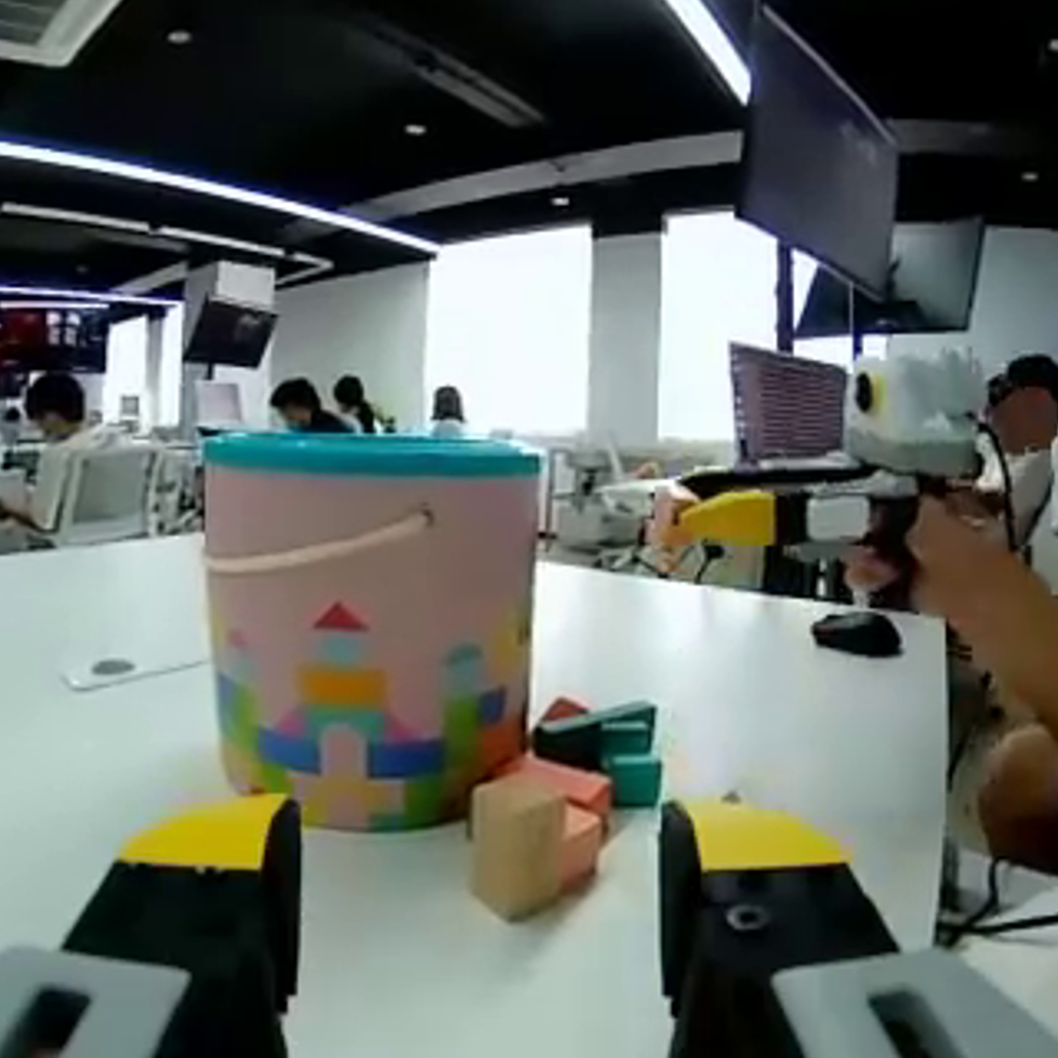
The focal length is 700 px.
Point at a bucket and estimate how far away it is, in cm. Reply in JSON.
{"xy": [368, 560], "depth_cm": 32.1}
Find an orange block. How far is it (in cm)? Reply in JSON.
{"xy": [583, 831], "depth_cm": 29.6}
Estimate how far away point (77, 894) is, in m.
0.250
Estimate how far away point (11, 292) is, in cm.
557.0
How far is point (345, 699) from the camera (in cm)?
33.0
